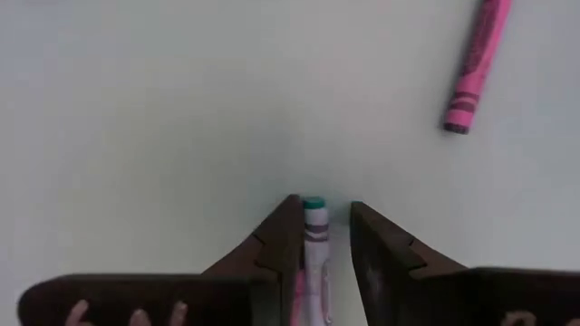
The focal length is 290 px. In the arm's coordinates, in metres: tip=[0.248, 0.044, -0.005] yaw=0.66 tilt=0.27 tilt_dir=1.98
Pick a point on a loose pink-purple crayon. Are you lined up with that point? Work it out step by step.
Loose pink-purple crayon: at (476, 66)
Going straight down, the gripper lands at: (322, 214)
Error right in the image ~ 0.050 m
Error up in the image ~ 0.053 m
Image right, in the arm's axes = (cos(yaw), sin(yaw)) = (cos(0.66), sin(0.66)) = (0.790, 0.613)
Image up, in the arm's axes = (-sin(yaw), cos(yaw)) = (-0.613, 0.790)
Move = error right * image right + error up * image up = 0.050 * (0.790, 0.613) + 0.053 * (-0.613, 0.790) = (0.007, 0.073) m
New position = tip + move = (0.248, 0.044) + (0.007, 0.073) = (0.255, 0.117) m
Distance to move = sqrt(0.007**2 + 0.073**2) = 0.073 m
Lined up (within 0.02 m)? 0.073 >= 0.02, so no
